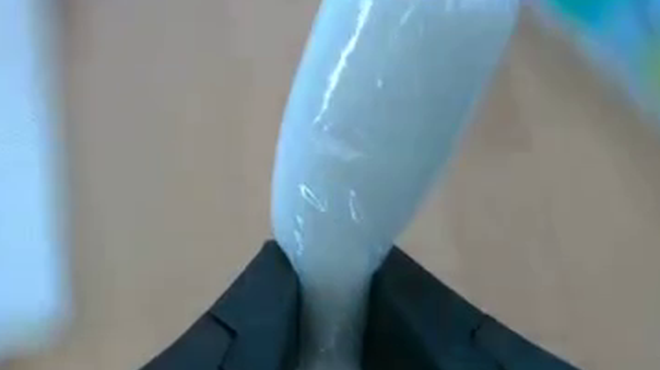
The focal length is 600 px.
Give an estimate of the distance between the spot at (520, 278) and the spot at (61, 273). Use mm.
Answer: 230 mm.
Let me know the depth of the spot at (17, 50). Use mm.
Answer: 316 mm.
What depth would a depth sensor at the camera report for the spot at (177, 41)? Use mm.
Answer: 326 mm.
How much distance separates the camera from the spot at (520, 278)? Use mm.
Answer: 291 mm.
